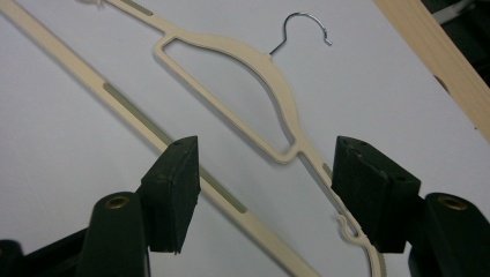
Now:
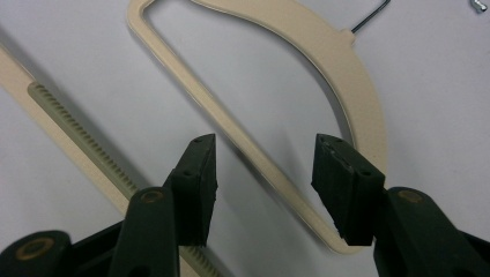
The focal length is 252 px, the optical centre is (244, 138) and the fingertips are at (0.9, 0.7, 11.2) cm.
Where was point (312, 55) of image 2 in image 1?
[253, 67]
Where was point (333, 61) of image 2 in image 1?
[263, 68]
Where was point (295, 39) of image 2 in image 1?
[242, 59]
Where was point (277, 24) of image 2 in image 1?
[231, 51]
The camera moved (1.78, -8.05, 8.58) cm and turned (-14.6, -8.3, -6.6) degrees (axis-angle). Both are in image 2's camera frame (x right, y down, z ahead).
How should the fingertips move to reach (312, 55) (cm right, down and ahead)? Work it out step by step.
Match in image 1: (253, 67)
Lens distortion: small
With the camera's turn undone = (253, 67) rotated by (14.6, 8.3, 6.6) degrees = (307, -8)
Shift in y = -8 − 55 = -63 px
Pixels from centre = -8 − 138 = -146 px
Depth = (focal length × move down − pixels from centre × move ahead) / shift = (252 × (-8.05) − (-146) × 8.58) / (-63) = (-2028.6 − (-1252.68)) / (-63) = -775.92 / (-63) = 12.3 cm
Right of the camera = (x − centre x) × depth / focal length = (312 − 244) × 12.3 / 252 = 3.3 cm
Down from the camera = (y − centre y) × depth / focal length = (55 − 138) × 12.3 / 252 = -4.1 cm
Offset = (right, down, depth) − fingertips = (3.3, -4.1, 12.3) − (0.9, 0.7, 11.2) = (2.4, -4.8, 1.1) cm
Between the fingers? no
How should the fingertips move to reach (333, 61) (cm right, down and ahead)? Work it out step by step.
Match in image 1: (263, 68)
Lens distortion: small
With the camera's turn undone = (263, 68) rotated by (14.6, 8.3, 6.6) degrees = (318, -6)
Shift in y = -6 − 61 = -67 px
Pixels from centre = -6 − 138 = -144 px
Depth = (focal length × move down − pixels from centre × move ahead) / shift = (252 × (-8.05) − (-144) × 8.58) / (-67) = (-2028.6 − (-1235.52)) / (-67) = -793.08 / (-67) = 11.8 cm
Right of the camera = (x − centre x) × depth / focal length = (333 − 244) × 11.8 / 252 = 4.2 cm
Down from the camera = (y − centre y) × depth / focal length = (61 − 138) × 11.8 / 252 = -3.6 cm
Offset = (right, down, depth) − fingertips = (4.2, -3.6, 11.8) − (0.9, 0.7, 11.2) = (3.3, -4.3, 0.6) cm
Between the fingers? no
